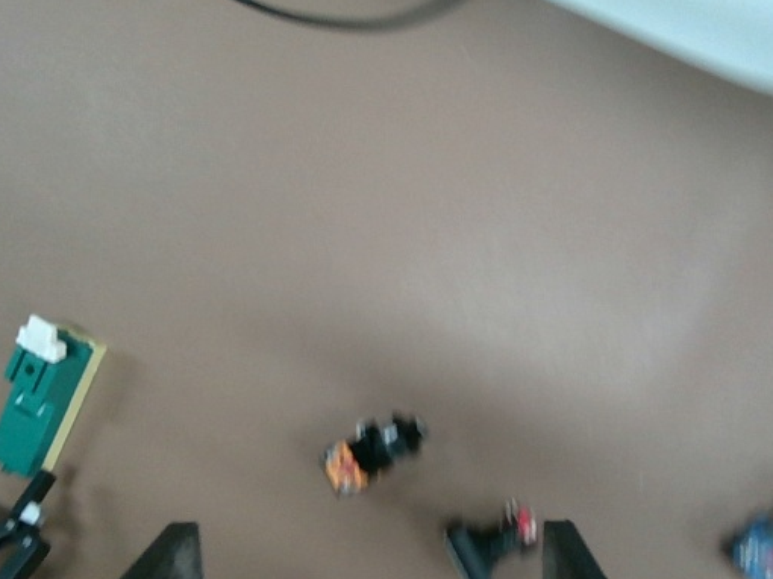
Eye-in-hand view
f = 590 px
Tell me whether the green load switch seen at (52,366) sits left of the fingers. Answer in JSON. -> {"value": true}
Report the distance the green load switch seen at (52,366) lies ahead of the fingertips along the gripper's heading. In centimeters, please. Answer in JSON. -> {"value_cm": 29.2}
